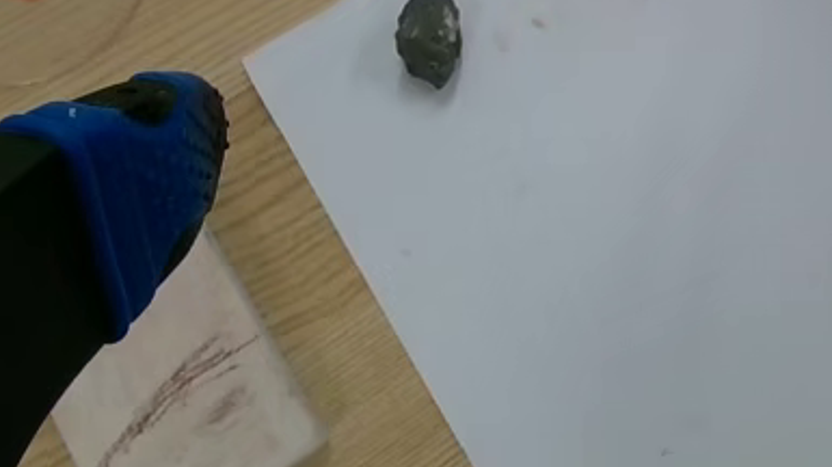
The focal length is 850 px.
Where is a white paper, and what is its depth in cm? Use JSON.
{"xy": [632, 245], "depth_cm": 25.1}
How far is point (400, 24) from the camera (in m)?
0.257
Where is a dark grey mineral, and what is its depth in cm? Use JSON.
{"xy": [431, 22], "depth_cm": 25.6}
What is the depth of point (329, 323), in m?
0.250
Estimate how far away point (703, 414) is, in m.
0.236
